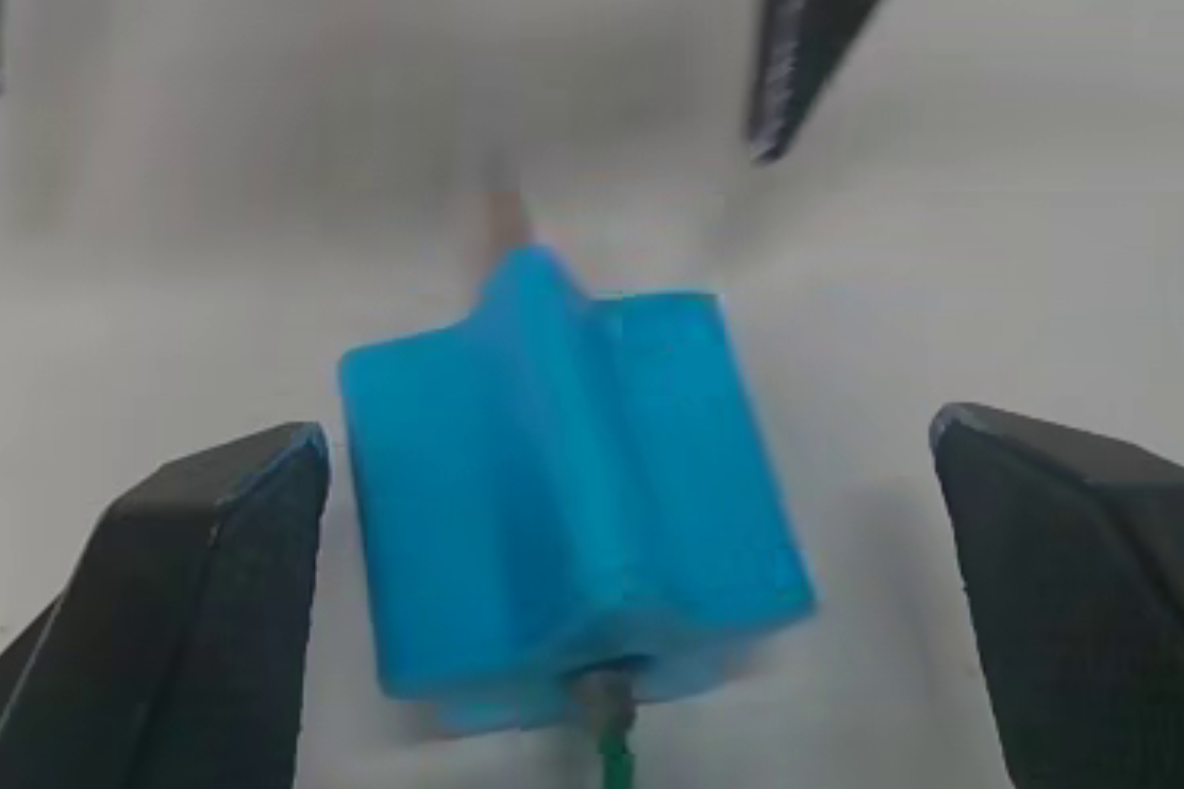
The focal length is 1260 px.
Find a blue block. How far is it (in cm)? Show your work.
Location: (560, 464)
Opposite edges: (521, 252), (601, 662)
Size in pixels = √((601 − 521)² + (662 − 252)²) = 418 px
Real size ≈ 3.2 cm
Depth = focal length × real size ÷ size in pixels = 1260 × 3.2 ÷ 418 = 9.6 cm
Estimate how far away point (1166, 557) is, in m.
0.069
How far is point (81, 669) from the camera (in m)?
0.063
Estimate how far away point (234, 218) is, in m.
0.134
